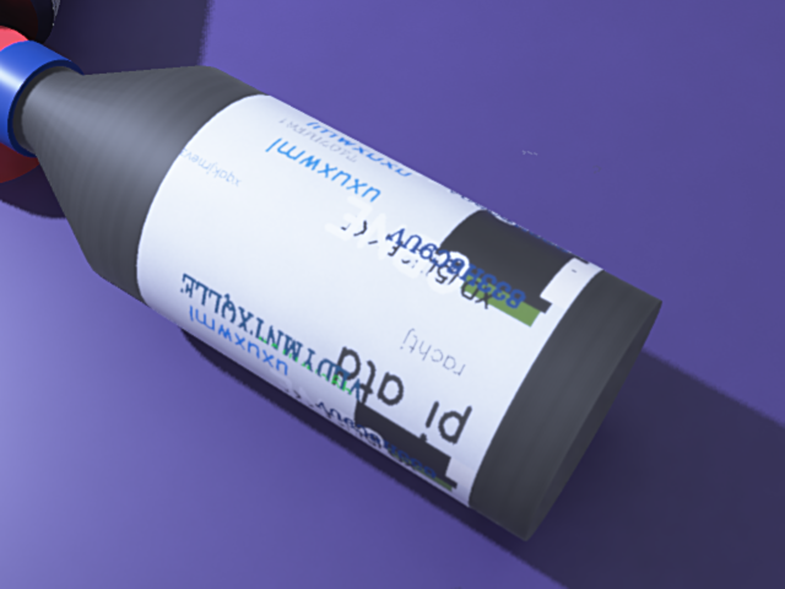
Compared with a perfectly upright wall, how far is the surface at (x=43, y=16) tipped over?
8°.
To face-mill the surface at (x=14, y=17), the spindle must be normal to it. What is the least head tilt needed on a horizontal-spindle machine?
0°.
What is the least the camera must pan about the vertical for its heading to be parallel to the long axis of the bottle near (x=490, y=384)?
57°.
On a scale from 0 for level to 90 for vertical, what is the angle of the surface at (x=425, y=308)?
22°.
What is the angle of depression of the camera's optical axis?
59°.
